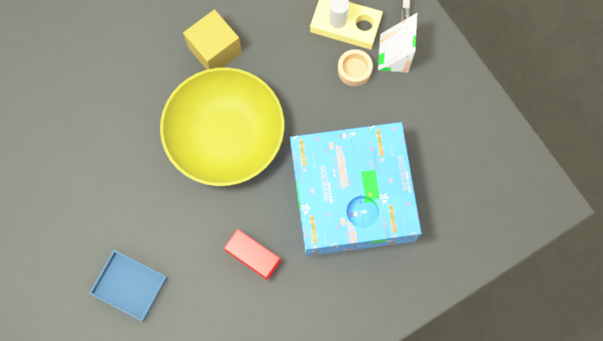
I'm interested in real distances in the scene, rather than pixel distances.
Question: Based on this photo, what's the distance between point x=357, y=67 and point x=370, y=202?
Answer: approx. 17 centimetres

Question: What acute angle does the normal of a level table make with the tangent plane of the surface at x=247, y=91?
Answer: approx. 46°

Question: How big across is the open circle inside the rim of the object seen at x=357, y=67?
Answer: approx. 3 centimetres

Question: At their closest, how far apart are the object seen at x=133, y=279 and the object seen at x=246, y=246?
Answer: approx. 7 centimetres

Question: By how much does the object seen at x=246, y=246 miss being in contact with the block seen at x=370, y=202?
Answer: approx. 3 centimetres

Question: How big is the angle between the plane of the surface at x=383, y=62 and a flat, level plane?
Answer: approx. 61°

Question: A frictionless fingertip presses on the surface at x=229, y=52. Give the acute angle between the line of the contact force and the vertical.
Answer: approx. 90°

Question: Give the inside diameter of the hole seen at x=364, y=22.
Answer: approx. 2 centimetres

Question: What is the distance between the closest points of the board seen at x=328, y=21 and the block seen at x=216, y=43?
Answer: approx. 9 centimetres

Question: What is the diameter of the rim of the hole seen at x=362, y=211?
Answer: approx. 3 centimetres

